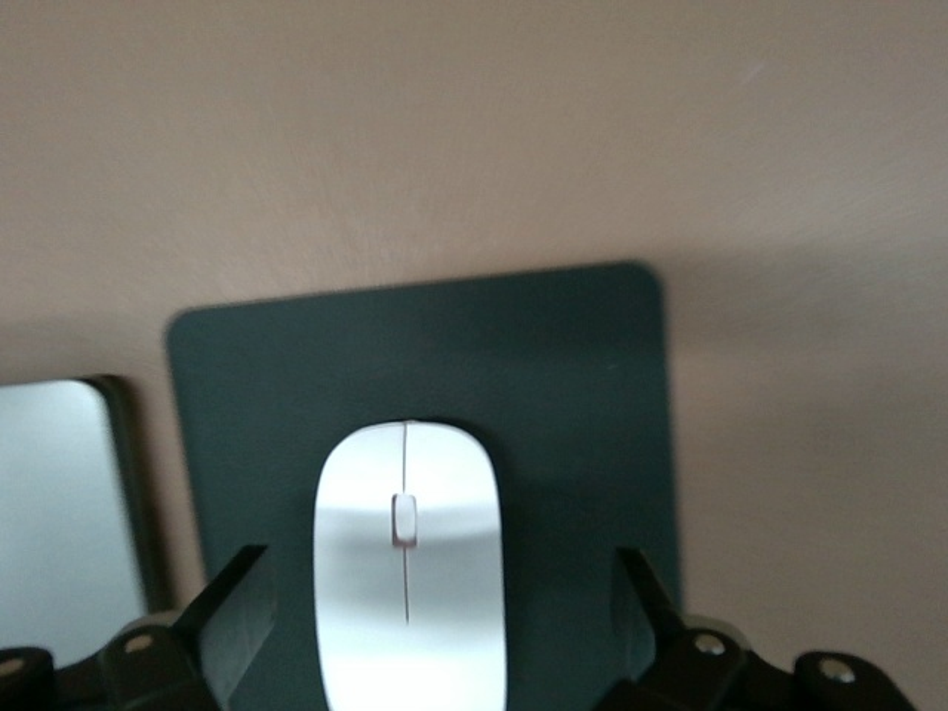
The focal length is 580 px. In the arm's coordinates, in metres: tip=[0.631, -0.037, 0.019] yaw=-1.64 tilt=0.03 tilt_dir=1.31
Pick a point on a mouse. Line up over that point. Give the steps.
Mouse: at (406, 559)
Going straight down, the gripper lands at: (442, 578)
Error right in the image ≈ -0.010 m
Error up in the image ≈ 0.006 m
Image right, in the arm's axes = (cos(yaw), sin(yaw)) = (cos(-1.64), sin(-1.64)) = (-0.069, -0.998)
Image up, in the arm's axes = (-sin(yaw), cos(yaw)) = (0.998, -0.069)
Move = error right * image right + error up * image up = -0.010 * (-0.069, -0.998) + 0.006 * (0.998, -0.069) = (0.007, 0.010) m
Target = tip + move = (0.631, -0.037) + (0.007, 0.010) = (0.638, -0.027) m
Length of the move = sqrt(0.007^2 + 0.010^2) = 0.012 m
Lined up to begin with (within 0.02 m)? 0.012 < 0.02, so yes
